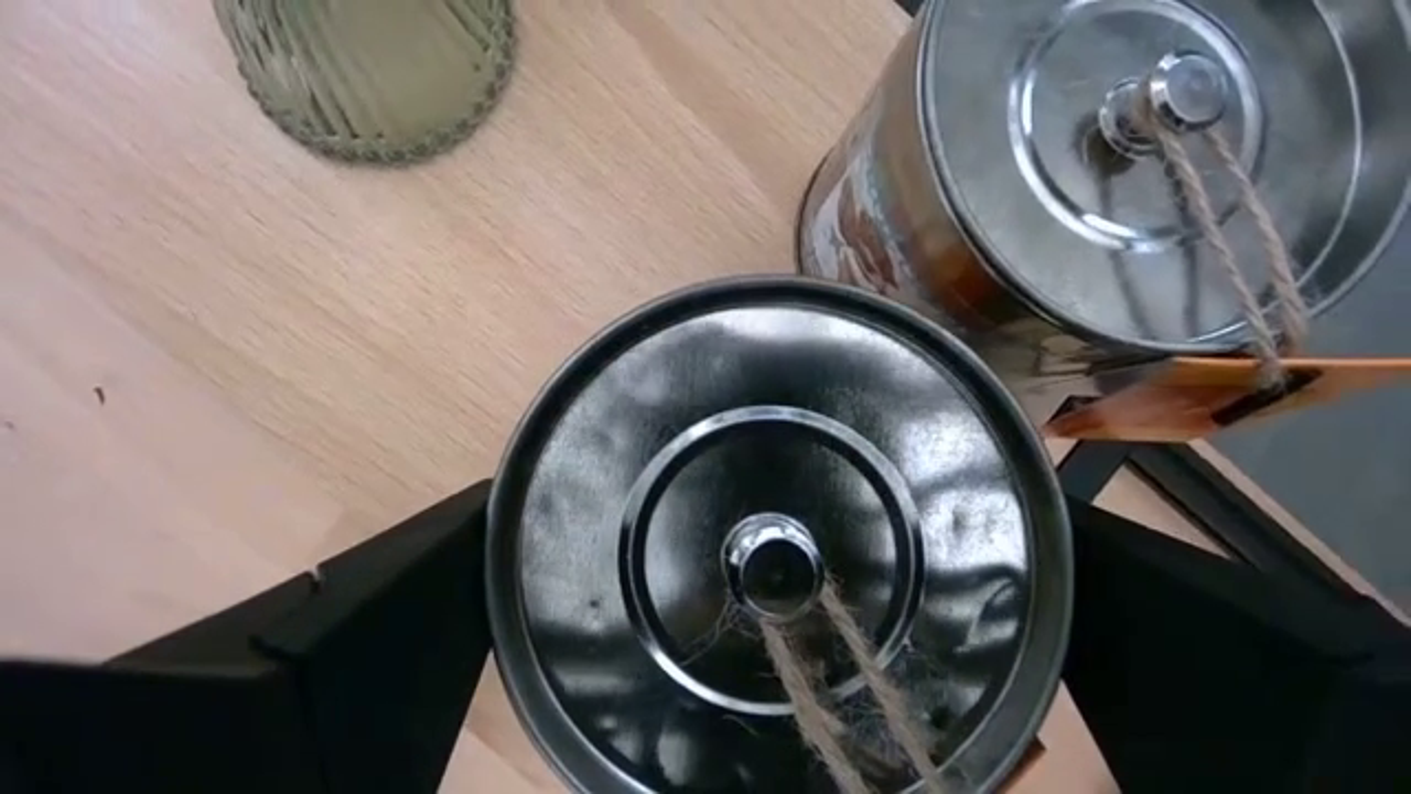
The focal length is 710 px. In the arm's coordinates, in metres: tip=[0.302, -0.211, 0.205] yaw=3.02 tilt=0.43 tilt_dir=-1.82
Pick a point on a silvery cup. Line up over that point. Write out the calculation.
Silvery cup: at (770, 550)
Going straight down, the gripper lands at: (767, 515)
Error right in the image ≈ -0.004 m
Error up in the image ≈ -0.001 m
Image right, in the arm's axes = (cos(yaw), sin(yaw)) = (cos(3.02), sin(3.02)) = (-0.993, 0.121)
Image up, in the arm's axes = (-sin(yaw), cos(yaw)) = (-0.121, -0.993)
Move = error right · image right + error up · image up = -0.004 · (-0.993, 0.121) + (-0.001) · (-0.121, -0.993) = (0.004, 0.001) m
Goal = tip + move = (0.302, -0.211) + (0.004, 0.001) = (0.306, -0.210) m
Length of the move = √(0.004² + 0.001²) = 0.004 m
Lined up before moving (within 0.02 m)? 0.004 < 0.02, so yes
